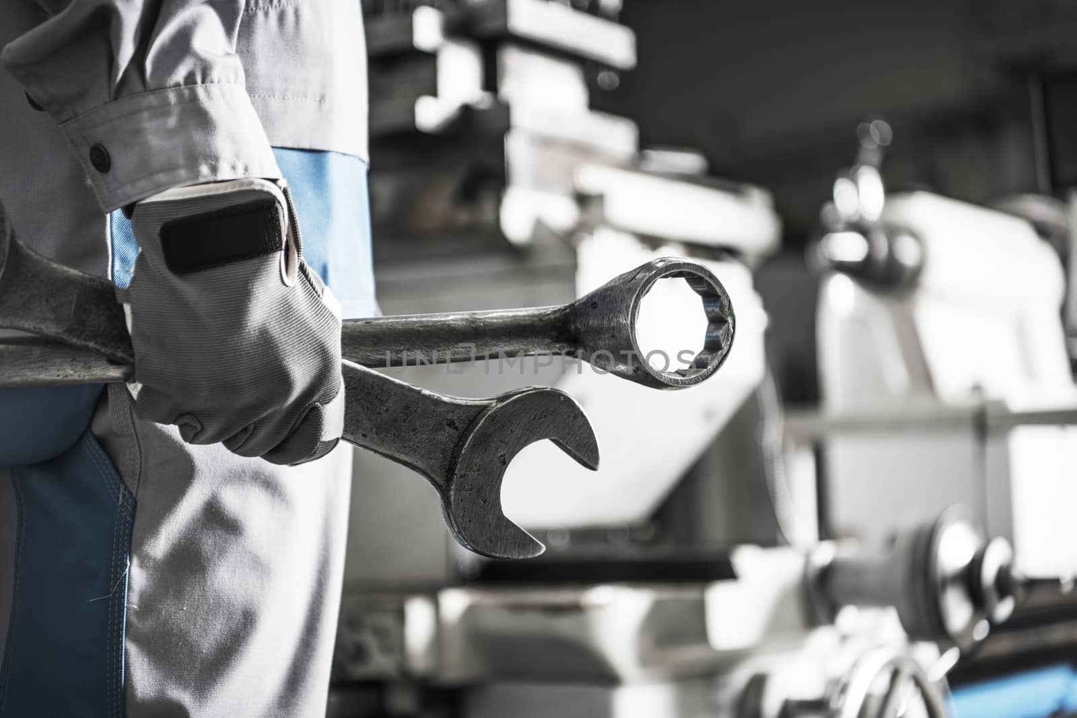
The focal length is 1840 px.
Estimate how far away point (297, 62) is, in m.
1.077
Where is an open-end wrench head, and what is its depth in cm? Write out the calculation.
Position in the image: (495, 459)
Edges: (461, 543), (558, 389)
Size in the image = √((558 - 461)² + (543 - 389)²) = 182 px
Real size ≈ 9.4 cm
Distance = focal length × real size / size in the image = 1840 × 9.4 / 182 = 95.0 cm
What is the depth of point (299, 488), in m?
1.083
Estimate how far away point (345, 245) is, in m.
1.135
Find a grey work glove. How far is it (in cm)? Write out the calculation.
Position in the image: (233, 323)
Edges: (186, 188), (283, 463)
Size in the image = √((283 - 186)² + (463 - 188)²) = 292 px
Real size ≈ 13.8 cm
Distance = focal length × real size / size in the image = 1840 × 13.8 / 292 = 87.0 cm
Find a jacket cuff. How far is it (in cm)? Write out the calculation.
Position in the image: (170, 142)
Edges: (75, 153), (263, 131)
Size in the image = √((263 - 75)² + (153 - 131)²) = 189 px
Real size ≈ 9.2 cm
Distance = focal length × real size / size in the image = 1840 × 9.2 / 189 = 89.6 cm
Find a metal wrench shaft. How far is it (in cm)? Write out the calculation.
Position in the image: (554, 330)
Edges: (344, 342), (732, 319)
Size in the image = √((732 - 344)² + (342 - 319)²) = 389 px
Real size ≈ 19.5 cm
Distance = focal length × real size / size in the image = 1840 × 19.5 / 389 = 92.2 cm
